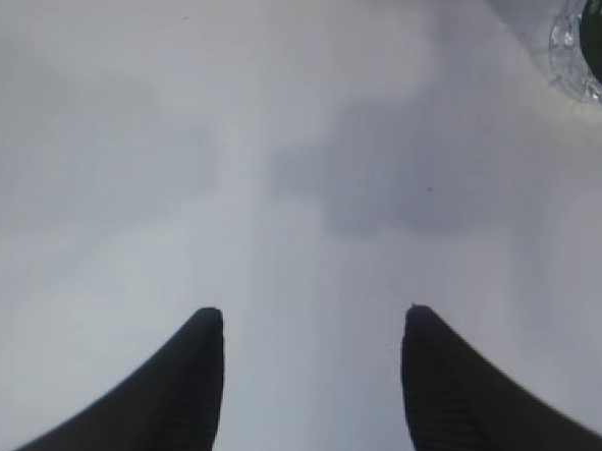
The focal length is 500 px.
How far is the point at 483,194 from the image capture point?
24.6cm

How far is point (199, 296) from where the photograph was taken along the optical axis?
23.5 cm

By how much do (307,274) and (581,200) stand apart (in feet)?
0.466

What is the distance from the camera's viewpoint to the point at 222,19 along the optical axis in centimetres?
22.8

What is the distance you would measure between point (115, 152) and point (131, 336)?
84mm

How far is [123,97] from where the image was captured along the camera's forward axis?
0.225 meters

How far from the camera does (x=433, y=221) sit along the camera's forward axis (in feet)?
0.801

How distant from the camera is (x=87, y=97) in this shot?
22.4cm

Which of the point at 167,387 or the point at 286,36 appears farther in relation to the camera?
the point at 286,36

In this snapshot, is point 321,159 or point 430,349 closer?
point 430,349

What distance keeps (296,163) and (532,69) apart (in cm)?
12.4

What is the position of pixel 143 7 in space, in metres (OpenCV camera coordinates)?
(-0.070, -0.097, 0.223)

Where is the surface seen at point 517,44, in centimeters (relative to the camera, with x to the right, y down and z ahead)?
(10.5, -8.8, 24.2)

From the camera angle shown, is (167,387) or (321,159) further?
(321,159)

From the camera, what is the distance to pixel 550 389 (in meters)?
0.255

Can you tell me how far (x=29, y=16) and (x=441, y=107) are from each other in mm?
191

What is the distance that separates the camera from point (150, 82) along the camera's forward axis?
0.742 feet

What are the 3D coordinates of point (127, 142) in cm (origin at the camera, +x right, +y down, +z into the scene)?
(-7.8, -3.8, 22.7)

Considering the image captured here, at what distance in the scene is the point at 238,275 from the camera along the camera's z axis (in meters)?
0.236

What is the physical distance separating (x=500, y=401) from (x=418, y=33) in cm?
19.9

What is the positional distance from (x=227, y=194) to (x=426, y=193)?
0.314ft
